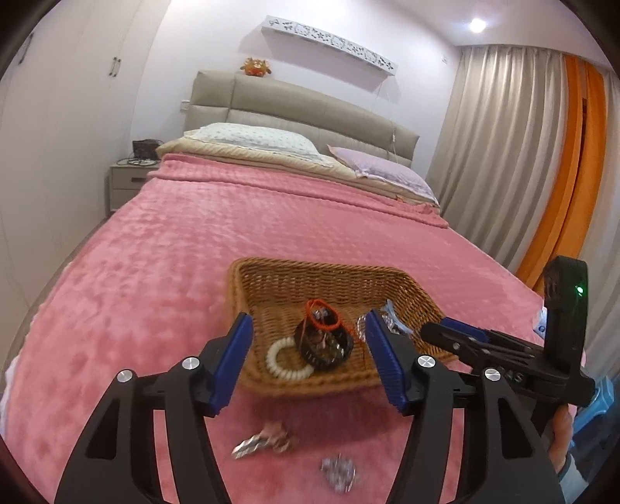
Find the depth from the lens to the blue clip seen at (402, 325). 1 ft.
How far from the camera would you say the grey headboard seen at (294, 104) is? 5 ft.
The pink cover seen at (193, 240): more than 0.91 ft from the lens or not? Yes.
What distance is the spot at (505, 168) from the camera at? 5 ft.
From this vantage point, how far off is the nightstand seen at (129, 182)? 4 ft.
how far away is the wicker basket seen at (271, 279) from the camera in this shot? 1 ft.
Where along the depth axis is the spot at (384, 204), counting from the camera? 4 ft.
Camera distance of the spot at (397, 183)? 4 ft.
